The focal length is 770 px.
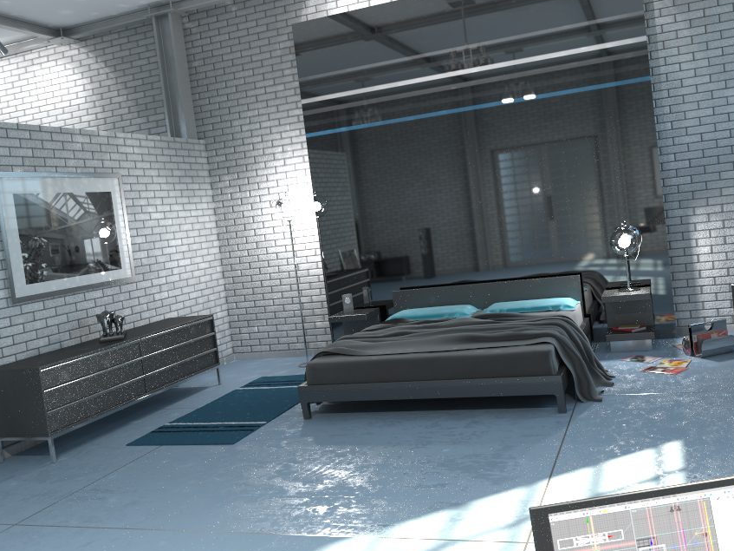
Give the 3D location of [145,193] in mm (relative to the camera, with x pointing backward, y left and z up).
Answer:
(-7504, 2166, 805)

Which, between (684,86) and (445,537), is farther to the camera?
(684,86)

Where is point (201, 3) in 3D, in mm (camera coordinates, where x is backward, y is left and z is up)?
(-8126, 1761, 2897)

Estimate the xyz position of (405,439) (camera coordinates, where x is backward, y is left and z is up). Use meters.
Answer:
(-4.92, -0.24, -1.04)

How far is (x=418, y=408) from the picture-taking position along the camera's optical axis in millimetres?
5643

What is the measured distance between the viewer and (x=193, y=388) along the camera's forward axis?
24.4 ft

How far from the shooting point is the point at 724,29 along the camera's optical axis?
6.65 meters

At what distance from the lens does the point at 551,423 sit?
16.0ft

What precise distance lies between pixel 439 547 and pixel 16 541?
2229 millimetres

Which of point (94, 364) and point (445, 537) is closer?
point (445, 537)

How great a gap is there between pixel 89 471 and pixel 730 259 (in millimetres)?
5554

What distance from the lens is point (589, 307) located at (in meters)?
7.19

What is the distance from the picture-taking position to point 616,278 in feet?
23.2

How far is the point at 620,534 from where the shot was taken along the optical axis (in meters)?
1.09

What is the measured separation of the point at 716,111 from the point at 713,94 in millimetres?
154

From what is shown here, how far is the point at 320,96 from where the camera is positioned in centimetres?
788

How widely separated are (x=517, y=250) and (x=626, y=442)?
324 centimetres

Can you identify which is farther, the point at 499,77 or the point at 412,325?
the point at 499,77

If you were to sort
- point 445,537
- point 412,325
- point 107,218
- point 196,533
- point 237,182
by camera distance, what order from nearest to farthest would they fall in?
point 445,537 → point 196,533 → point 412,325 → point 107,218 → point 237,182

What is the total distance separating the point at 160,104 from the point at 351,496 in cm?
607

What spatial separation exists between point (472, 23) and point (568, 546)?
6.81m

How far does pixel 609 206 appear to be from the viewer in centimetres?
702

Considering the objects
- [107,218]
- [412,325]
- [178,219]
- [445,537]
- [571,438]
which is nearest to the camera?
[445,537]
